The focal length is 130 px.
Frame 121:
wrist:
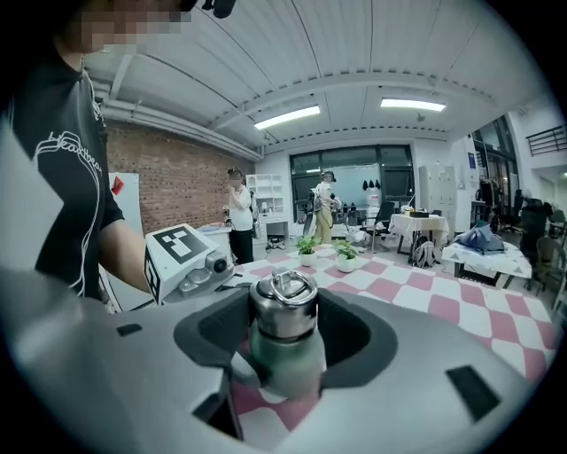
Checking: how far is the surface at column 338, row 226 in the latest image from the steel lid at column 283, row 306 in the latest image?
Roughly 3.51 metres in a straight line.
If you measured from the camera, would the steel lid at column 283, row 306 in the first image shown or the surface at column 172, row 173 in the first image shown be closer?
Pretty sure it's the steel lid at column 283, row 306 in the first image shown.
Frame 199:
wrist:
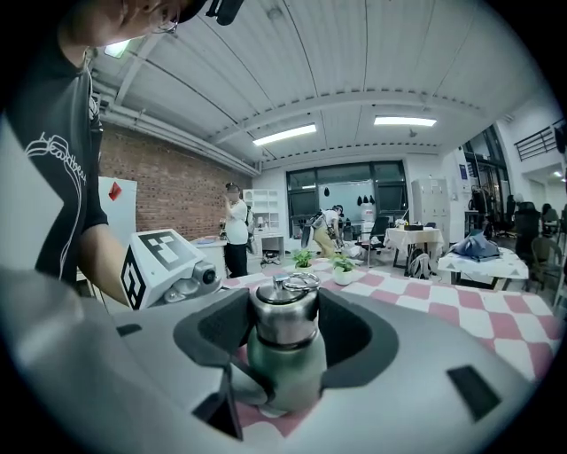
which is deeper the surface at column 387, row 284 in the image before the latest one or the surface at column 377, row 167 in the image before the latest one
Farther: the surface at column 377, row 167 in the image before the latest one
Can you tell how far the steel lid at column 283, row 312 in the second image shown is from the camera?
Somewhere near 0.08 metres.
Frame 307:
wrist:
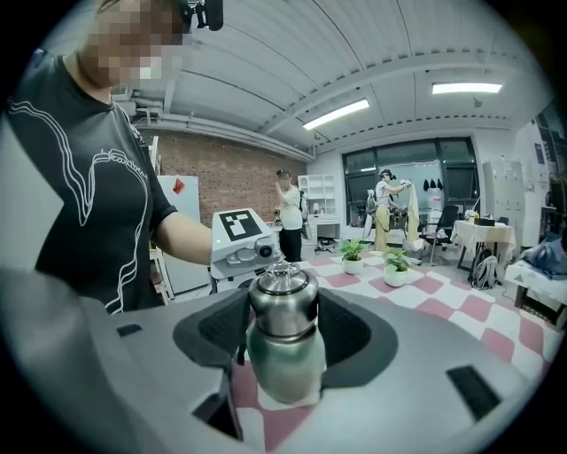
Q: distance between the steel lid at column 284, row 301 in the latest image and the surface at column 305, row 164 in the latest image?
Roughly 4.45 metres.
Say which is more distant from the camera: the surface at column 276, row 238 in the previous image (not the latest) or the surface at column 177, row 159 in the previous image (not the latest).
The surface at column 276, row 238 in the previous image (not the latest) is further away.
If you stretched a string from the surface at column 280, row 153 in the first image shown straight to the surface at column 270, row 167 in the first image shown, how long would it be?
They're about 0.51 metres apart.
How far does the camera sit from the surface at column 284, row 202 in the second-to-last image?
Looks like 3.87 metres.
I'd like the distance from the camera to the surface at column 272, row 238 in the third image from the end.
Depth: 3.39 metres.
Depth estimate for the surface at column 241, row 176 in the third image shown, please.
2.57 metres.
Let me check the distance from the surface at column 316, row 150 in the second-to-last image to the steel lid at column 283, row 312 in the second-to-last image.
I'd say 3.94 metres.
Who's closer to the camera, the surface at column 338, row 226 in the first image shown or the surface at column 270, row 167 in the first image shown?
The surface at column 338, row 226 in the first image shown.
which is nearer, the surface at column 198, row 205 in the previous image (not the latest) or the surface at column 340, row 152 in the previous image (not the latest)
The surface at column 198, row 205 in the previous image (not the latest) is closer to the camera.
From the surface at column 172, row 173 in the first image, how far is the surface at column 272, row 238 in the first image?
Roughly 2.57 metres in a straight line.
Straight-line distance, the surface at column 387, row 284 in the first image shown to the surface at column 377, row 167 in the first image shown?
3.92 metres or so.
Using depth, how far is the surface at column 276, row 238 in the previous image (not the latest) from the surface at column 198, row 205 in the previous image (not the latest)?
2.07 metres
